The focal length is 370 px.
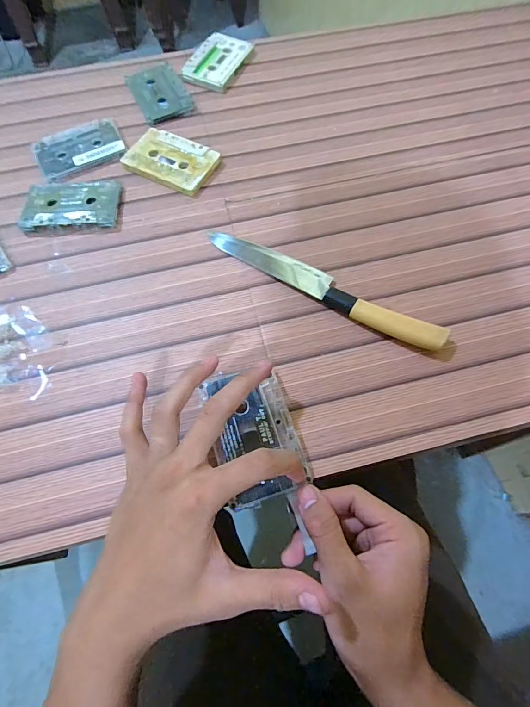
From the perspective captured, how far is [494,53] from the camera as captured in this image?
1.660 feet

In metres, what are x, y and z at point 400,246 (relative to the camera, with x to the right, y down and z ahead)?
(0.138, -0.108, 0.372)

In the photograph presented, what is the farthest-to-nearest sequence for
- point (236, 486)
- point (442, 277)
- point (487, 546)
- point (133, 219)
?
point (487, 546) → point (133, 219) → point (442, 277) → point (236, 486)

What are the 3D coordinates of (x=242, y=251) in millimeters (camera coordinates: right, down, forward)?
(-23, -103, 372)

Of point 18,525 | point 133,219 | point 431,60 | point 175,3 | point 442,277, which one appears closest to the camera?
point 18,525

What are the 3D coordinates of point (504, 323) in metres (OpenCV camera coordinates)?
(0.218, -0.027, 0.332)

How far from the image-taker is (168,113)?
46.0cm

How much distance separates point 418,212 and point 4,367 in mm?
429

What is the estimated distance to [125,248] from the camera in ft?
1.249

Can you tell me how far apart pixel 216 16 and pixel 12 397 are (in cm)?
254.3

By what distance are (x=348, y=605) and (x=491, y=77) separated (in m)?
0.634

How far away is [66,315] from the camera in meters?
0.348

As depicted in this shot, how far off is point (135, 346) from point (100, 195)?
0.611 ft

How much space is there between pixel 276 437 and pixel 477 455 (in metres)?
0.928

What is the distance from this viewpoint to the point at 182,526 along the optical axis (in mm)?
215

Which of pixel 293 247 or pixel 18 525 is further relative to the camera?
pixel 293 247

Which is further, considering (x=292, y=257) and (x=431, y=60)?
(x=431, y=60)

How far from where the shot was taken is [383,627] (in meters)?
0.215

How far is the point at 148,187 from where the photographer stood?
41.0cm

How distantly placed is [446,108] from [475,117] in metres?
0.036

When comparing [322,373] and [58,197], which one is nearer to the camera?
[322,373]

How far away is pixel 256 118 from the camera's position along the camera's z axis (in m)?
0.466

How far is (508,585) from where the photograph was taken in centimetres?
87.1
